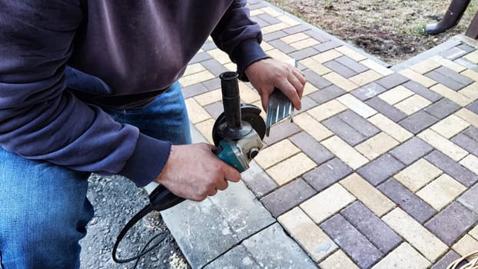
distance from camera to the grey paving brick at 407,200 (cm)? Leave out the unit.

151

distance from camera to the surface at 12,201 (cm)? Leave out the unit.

99

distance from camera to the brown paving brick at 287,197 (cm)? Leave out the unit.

151

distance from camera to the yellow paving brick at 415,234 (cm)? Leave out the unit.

142

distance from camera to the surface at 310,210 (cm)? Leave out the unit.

148

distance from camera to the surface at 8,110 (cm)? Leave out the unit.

92

